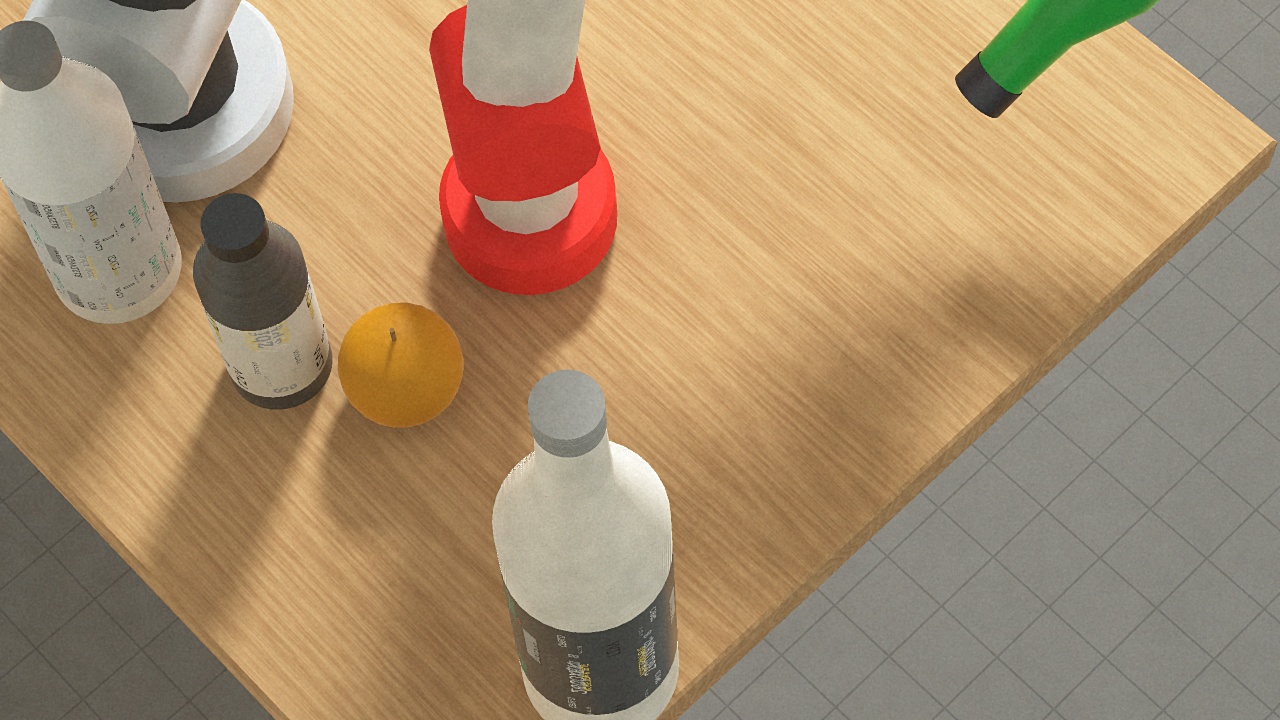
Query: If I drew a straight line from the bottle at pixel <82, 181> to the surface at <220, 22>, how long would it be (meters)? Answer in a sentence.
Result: Measured point to point, the bottle at pixel <82, 181> and the surface at <220, 22> are 0.12 meters apart.
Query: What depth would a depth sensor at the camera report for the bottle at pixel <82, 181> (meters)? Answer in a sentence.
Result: The depth of the bottle at pixel <82, 181> is 1.30 meters.
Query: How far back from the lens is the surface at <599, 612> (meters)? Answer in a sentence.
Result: The depth of the surface at <599, 612> is 1.16 meters.
